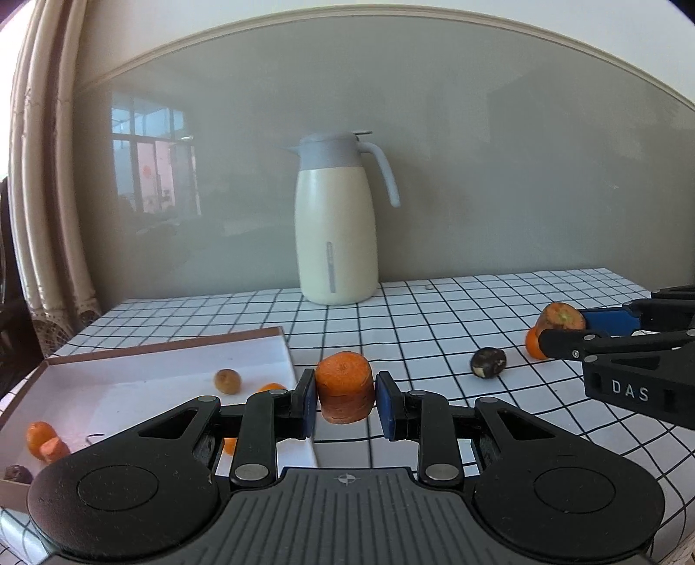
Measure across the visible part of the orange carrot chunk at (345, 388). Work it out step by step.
Real size ~ 3.3 cm
Opposite edges: (340, 352), (351, 423)
Size in the image = sqrt((351 - 340)**2 + (423 - 352)**2) = 72 px
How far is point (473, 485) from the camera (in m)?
0.057
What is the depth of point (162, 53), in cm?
45.4
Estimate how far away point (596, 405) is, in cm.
23.4
